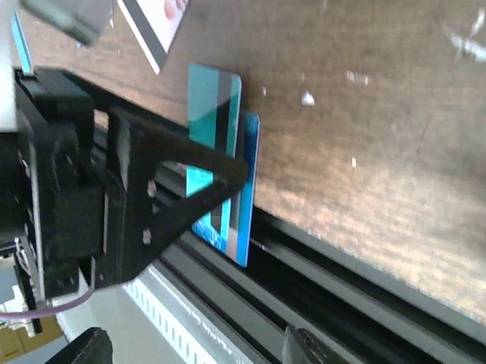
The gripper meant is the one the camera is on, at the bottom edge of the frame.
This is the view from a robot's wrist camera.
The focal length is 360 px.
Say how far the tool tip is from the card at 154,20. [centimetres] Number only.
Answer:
19.6
